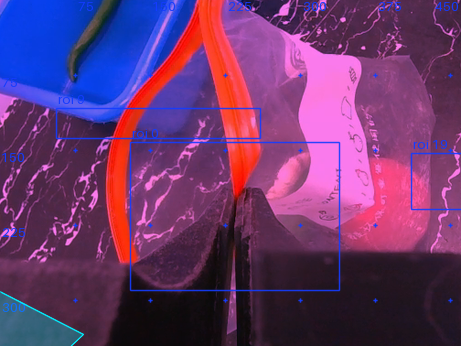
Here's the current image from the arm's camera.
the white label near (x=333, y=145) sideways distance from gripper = 4 cm right
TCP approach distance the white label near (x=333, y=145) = 4 cm
